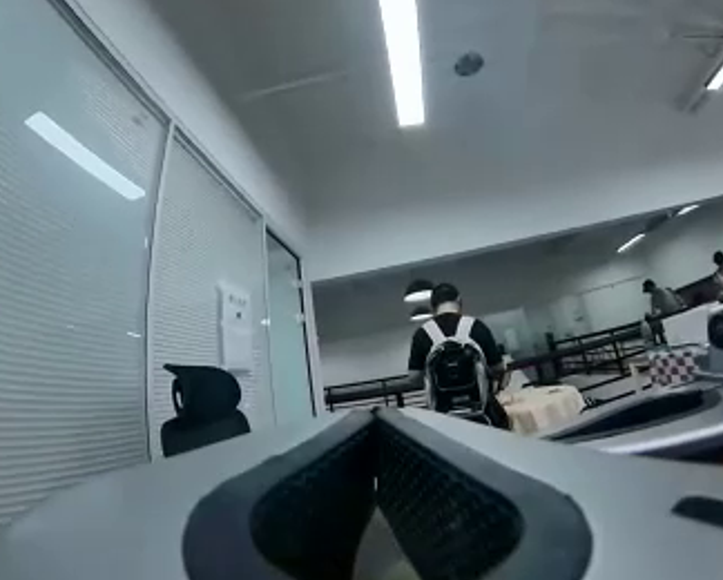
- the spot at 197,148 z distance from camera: 1.56 metres
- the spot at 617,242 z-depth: 4.81 metres
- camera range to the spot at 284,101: 2.67 metres
